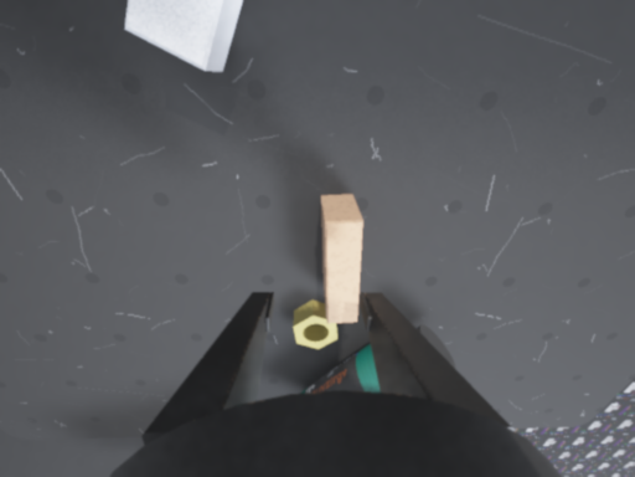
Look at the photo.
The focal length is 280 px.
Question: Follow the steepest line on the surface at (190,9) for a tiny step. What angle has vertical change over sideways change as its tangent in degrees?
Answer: 0

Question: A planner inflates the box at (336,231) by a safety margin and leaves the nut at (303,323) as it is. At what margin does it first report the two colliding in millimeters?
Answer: 12

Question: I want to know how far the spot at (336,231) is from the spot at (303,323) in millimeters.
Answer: 75

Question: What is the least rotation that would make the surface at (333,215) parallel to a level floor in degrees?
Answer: 89

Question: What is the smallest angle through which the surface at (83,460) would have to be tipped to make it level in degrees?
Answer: 0

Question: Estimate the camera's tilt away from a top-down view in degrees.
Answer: 31

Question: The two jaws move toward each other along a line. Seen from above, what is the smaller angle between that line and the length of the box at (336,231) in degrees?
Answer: 87

